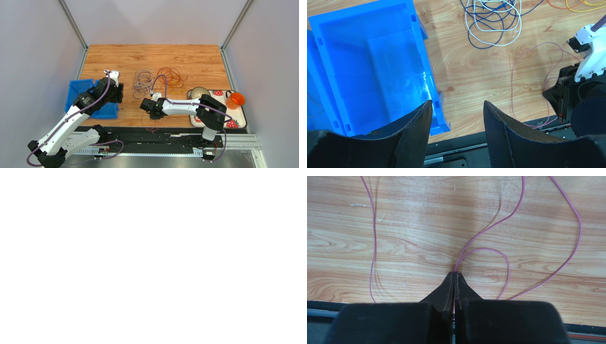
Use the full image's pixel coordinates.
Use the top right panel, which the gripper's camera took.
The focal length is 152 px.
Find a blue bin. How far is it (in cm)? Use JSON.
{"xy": [370, 63], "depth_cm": 32.6}
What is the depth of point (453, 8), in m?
0.334
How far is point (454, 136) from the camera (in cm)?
35.5
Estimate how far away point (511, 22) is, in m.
0.341
